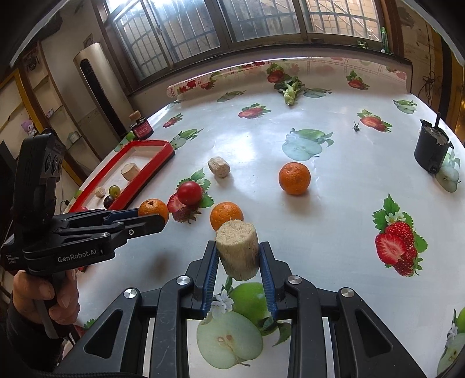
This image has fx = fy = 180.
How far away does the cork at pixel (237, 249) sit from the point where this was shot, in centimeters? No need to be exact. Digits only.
10
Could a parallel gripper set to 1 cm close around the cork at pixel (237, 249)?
no
